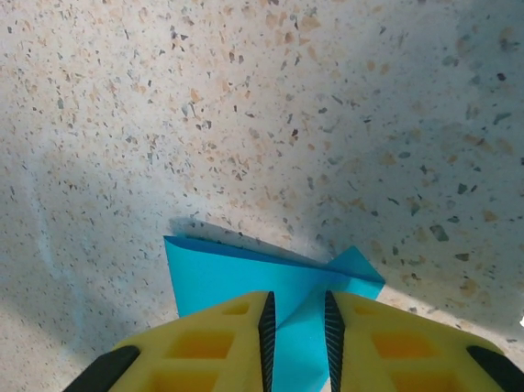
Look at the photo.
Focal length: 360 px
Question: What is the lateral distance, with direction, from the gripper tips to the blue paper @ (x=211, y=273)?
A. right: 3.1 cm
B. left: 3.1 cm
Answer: B.

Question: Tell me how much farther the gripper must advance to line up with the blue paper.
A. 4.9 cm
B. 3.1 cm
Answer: B.

